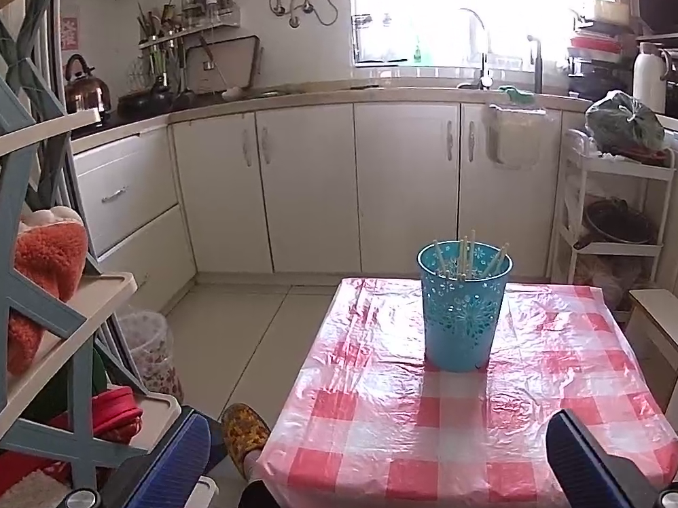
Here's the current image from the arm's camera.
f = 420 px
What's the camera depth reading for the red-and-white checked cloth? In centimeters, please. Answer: 46.4
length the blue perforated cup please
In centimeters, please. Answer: 19.2
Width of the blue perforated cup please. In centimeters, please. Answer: 10.9
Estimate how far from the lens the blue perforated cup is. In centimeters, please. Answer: 53.7
